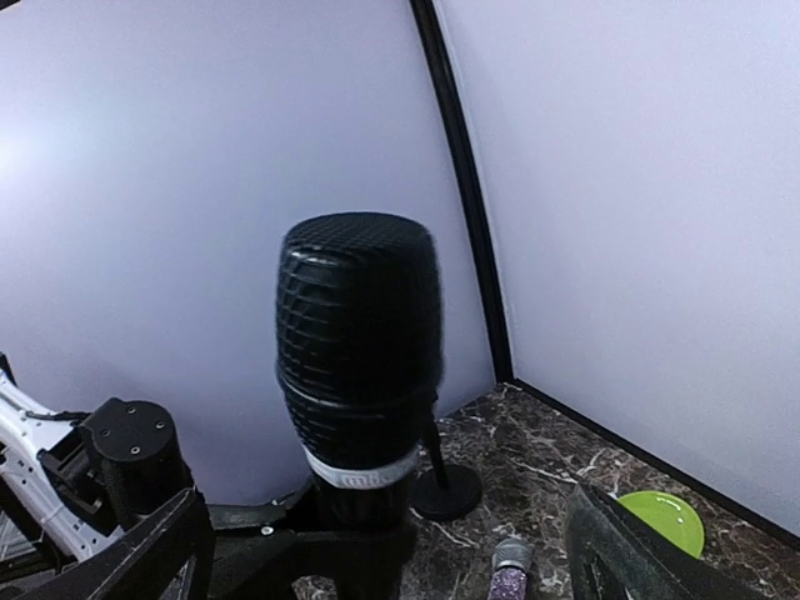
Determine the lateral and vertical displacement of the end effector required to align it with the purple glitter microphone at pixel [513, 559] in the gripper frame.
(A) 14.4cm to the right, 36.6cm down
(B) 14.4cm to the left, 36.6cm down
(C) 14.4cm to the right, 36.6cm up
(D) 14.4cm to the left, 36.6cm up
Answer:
A
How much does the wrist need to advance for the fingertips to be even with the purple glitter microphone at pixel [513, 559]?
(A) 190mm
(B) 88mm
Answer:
A
